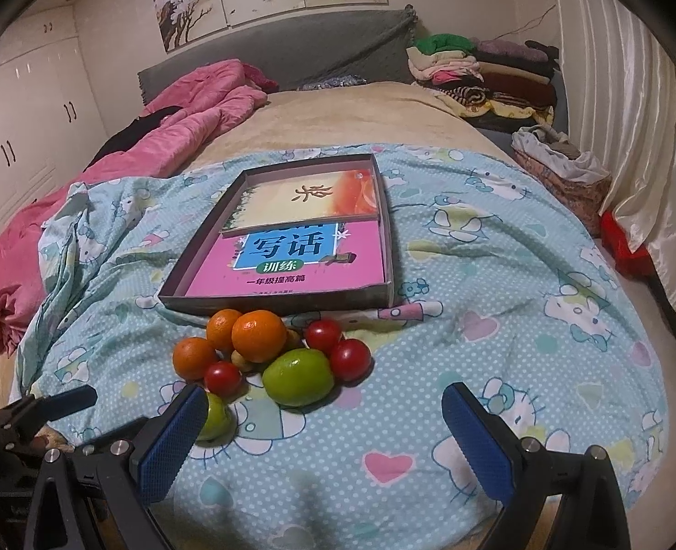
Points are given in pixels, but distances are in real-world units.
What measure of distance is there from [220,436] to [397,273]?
0.211 m

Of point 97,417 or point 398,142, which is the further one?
point 398,142

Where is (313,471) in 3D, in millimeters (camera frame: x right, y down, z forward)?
(-15, 128, 152)

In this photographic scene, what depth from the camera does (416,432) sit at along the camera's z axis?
0.161m

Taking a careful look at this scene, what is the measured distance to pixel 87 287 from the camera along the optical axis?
319 mm

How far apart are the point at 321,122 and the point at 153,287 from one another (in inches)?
26.22

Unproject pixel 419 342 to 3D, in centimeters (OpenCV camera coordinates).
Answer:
(6.4, 5.1, 21.0)

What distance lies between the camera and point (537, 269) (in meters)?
0.254

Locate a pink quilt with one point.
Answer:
(183,115)

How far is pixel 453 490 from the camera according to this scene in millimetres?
130

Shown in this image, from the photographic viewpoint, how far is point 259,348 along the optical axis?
0.192 meters

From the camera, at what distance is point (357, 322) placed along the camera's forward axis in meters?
0.225

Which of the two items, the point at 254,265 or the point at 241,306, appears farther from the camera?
the point at 254,265

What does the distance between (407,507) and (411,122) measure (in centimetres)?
82.5

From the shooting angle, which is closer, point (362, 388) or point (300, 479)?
point (300, 479)

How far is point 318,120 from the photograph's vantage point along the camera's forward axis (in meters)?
0.783

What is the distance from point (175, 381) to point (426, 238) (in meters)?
0.283

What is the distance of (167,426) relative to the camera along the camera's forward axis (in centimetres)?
7.0
